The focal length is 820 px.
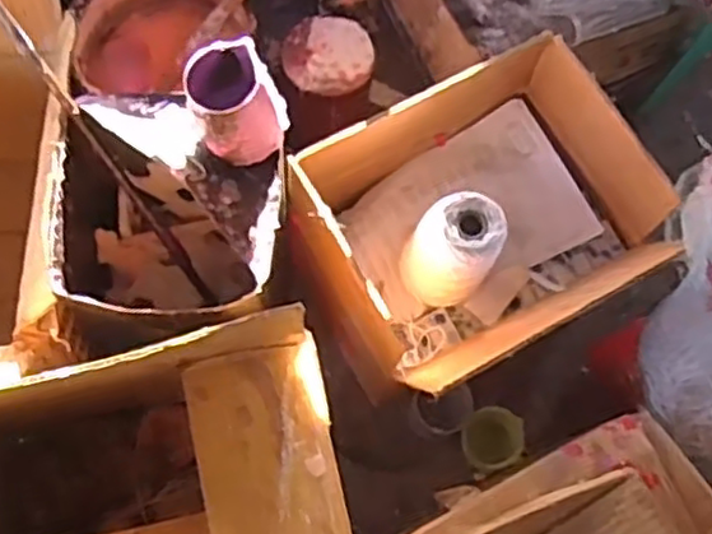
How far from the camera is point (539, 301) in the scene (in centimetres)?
97.0

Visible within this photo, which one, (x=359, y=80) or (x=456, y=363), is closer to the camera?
(x=456, y=363)

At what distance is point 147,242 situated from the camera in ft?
3.39

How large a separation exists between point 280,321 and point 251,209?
0.17 meters

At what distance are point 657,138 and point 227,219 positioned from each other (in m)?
0.71

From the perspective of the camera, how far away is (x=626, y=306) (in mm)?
1160

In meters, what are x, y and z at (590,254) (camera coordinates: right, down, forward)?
(0.283, -0.016, 1.012)

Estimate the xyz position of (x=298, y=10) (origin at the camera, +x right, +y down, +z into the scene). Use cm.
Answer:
(-9.3, -41.7, 130.9)

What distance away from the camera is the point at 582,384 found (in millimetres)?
1134

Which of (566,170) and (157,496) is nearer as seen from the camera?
(157,496)

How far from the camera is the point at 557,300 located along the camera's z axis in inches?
36.96

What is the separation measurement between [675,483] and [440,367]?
0.26m

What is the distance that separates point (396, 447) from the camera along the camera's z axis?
1.08 m

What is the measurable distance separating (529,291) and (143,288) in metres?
0.46

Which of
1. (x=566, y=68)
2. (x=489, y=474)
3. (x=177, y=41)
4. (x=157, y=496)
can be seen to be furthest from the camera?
(x=177, y=41)

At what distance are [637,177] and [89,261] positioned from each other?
0.64m

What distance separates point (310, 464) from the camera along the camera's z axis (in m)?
0.73

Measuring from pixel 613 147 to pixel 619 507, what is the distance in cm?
43.4

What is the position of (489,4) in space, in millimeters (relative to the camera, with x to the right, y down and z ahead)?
(177, -348, 1081)

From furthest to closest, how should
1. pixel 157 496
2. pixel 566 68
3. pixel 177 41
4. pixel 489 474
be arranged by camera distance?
pixel 177 41, pixel 489 474, pixel 566 68, pixel 157 496

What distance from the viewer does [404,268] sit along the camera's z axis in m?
0.97

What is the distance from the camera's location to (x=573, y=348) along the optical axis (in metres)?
1.14

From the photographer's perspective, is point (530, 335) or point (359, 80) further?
point (359, 80)
